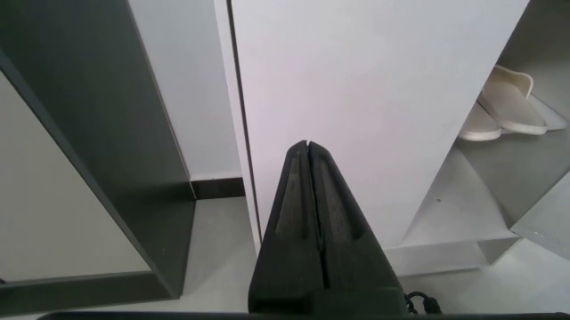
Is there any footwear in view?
Yes, there is pale footwear on the right side of the photo.
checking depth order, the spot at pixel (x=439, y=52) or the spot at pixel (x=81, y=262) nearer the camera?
the spot at pixel (x=439, y=52)
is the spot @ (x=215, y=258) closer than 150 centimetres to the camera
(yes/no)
yes
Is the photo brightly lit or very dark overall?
The photo is brightly lit overall.
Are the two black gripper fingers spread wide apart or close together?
The two black gripper fingers are close together.
